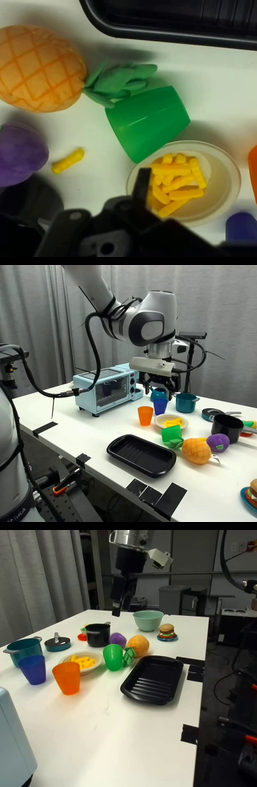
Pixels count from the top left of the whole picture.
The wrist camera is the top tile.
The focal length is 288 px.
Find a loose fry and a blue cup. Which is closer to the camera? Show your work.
Loose fry: pixel (68, 160), depth ≈ 39.3 cm
Blue cup: pixel (245, 228), depth ≈ 44.0 cm
Compare the depths: 39.3 < 44.0
Closer: loose fry
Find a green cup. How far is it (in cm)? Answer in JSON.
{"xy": [149, 122], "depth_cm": 31.3}
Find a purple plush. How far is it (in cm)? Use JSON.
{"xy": [12, 155], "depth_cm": 33.6}
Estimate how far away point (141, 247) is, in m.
0.10
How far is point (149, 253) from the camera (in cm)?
9.3
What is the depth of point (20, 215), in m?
0.35
